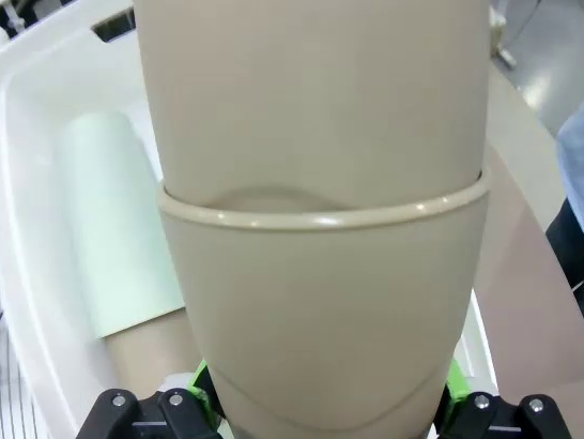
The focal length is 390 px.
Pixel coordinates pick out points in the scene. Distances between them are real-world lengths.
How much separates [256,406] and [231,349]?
18mm

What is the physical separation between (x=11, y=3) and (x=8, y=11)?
5.5cm

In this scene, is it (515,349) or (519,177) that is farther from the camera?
(519,177)

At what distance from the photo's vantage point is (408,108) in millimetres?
52

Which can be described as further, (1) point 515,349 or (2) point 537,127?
(2) point 537,127

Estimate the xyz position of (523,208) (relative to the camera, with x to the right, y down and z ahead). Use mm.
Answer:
(333, -17, 480)

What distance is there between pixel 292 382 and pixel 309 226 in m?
0.035

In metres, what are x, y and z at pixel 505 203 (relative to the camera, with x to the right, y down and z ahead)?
(0.304, -0.022, 0.486)

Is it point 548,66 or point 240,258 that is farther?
point 548,66

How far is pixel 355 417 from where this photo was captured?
0.248ft

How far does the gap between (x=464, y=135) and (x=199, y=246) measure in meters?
0.049

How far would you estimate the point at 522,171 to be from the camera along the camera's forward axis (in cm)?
160.7

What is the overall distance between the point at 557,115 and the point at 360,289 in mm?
2423

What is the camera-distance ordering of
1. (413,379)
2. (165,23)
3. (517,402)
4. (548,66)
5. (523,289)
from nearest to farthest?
(165,23)
(413,379)
(517,402)
(523,289)
(548,66)

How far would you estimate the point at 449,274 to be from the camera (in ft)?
0.217

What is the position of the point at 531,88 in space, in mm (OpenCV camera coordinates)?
(1462, -810, 1927)

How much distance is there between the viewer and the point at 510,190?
1.627ft

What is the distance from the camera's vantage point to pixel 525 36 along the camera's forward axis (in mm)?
2215

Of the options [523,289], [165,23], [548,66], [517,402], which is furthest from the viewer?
[548,66]

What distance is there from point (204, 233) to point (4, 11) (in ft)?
7.823

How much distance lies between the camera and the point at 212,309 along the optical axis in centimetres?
7.1

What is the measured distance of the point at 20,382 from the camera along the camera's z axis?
0.537 m

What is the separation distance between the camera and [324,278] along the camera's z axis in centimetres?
5.9
